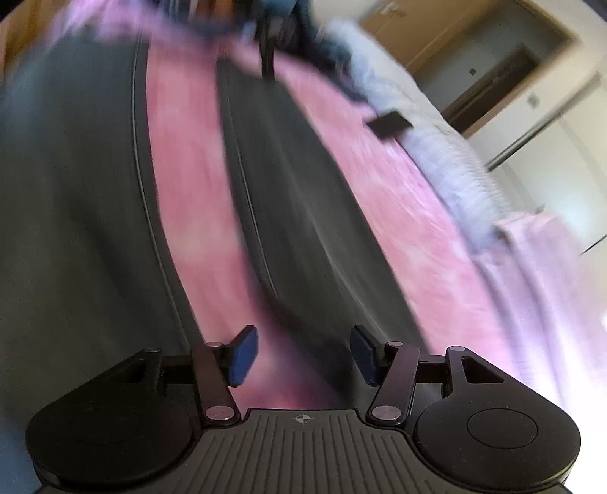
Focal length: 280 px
| sensor-to-spot at pixel column 144, row 78 distance (mm) | 216 |
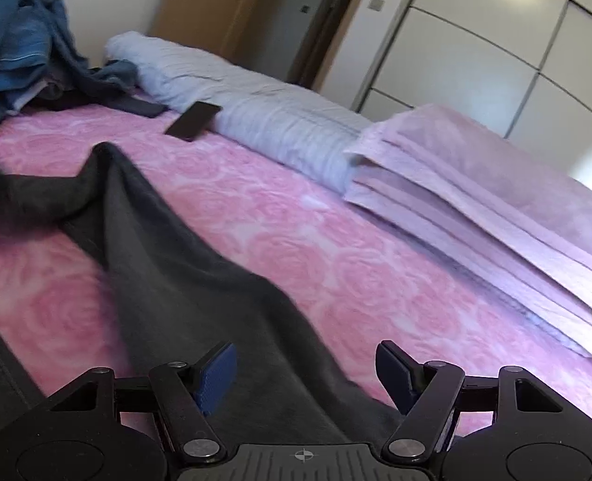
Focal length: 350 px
| sensor-to-spot at pixel column 186, row 379 distance (mm) | 89 |
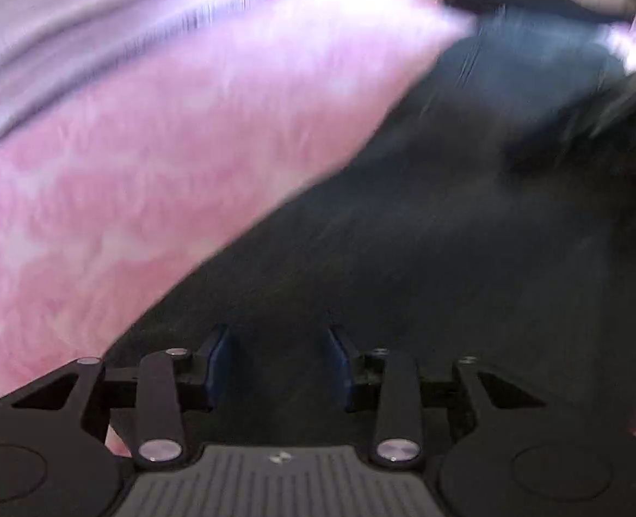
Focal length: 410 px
| sensor-to-spot at pixel column 465, row 370 distance (mm) | 88 |
